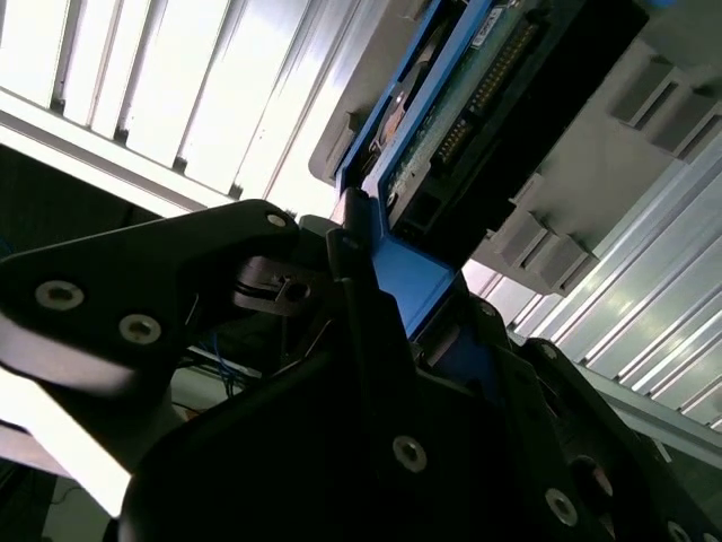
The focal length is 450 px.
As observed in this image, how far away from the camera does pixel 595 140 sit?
28.1 centimetres

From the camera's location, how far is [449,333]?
0.13 metres

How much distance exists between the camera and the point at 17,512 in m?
1.67

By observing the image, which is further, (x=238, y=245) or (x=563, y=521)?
(x=238, y=245)

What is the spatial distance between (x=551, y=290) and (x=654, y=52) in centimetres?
16.5

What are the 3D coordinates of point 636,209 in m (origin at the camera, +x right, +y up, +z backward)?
(0.194, 0.042, -0.310)

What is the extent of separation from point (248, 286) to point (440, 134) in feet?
0.22

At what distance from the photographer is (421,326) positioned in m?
0.14

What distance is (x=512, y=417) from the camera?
0.269ft

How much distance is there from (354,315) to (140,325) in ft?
0.12

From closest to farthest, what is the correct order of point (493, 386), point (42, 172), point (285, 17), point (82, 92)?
point (493, 386) → point (285, 17) → point (82, 92) → point (42, 172)

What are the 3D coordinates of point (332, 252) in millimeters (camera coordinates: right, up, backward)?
(-7, 4, -110)

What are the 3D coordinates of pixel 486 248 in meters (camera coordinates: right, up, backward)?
(0.089, 0.014, -0.314)

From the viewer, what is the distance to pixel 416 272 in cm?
12.9

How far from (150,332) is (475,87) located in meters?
0.10

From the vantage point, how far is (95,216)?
3.938 ft

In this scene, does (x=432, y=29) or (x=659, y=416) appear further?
(x=659, y=416)

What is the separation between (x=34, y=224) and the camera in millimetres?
1220

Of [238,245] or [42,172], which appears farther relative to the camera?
[42,172]

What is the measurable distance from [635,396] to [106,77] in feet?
1.59

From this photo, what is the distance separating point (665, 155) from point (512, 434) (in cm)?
28.7

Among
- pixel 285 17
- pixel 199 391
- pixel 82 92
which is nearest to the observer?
pixel 285 17

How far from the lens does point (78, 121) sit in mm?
282
